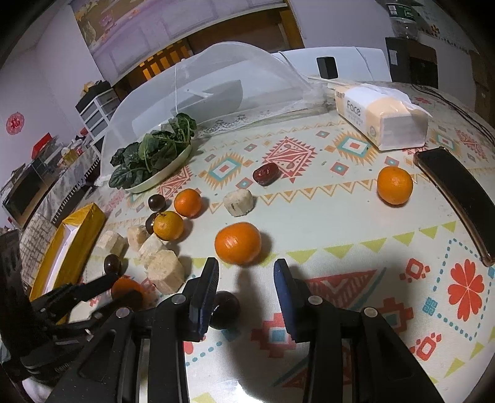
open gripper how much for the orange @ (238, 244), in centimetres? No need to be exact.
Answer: 3 cm
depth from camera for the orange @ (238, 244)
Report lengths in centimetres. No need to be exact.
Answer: 13 cm
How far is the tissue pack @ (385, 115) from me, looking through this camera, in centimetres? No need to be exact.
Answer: 15 cm
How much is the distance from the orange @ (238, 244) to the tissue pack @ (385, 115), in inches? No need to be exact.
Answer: 8 in
